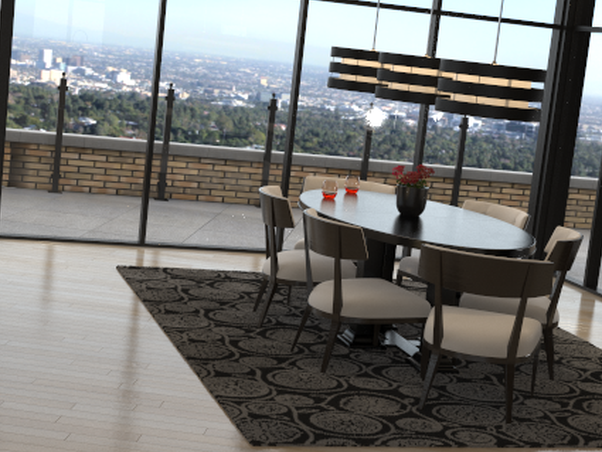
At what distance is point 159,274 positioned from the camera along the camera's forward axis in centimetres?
854

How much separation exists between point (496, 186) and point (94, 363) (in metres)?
5.08

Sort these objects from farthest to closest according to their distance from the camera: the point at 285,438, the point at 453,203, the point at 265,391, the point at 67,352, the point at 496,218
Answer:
the point at 453,203 → the point at 496,218 → the point at 67,352 → the point at 265,391 → the point at 285,438

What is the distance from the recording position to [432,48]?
32.9 ft

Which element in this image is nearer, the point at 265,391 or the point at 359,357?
the point at 265,391

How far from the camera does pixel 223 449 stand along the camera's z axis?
202 inches

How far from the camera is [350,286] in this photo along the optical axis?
6.62 metres

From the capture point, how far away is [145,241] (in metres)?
9.64

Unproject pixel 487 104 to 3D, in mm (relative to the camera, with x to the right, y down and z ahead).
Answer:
(915, -596, 6118)

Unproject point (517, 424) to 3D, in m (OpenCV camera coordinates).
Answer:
(1.02, 0.94, 5.89)

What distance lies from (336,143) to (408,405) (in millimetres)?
4251

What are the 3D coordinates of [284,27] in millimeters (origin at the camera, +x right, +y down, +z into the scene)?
(-131, -1536, 9706)

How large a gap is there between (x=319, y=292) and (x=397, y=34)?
391 centimetres

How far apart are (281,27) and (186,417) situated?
4.84 metres

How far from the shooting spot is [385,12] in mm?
9912

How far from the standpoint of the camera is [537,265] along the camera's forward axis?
5781mm

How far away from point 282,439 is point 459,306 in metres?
1.85

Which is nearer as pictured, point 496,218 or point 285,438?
point 285,438

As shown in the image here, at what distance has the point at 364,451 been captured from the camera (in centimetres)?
531

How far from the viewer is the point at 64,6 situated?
9.23m

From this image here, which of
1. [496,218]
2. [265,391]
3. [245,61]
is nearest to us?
[265,391]

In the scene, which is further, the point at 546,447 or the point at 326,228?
the point at 326,228

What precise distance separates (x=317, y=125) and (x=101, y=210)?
1.83 meters
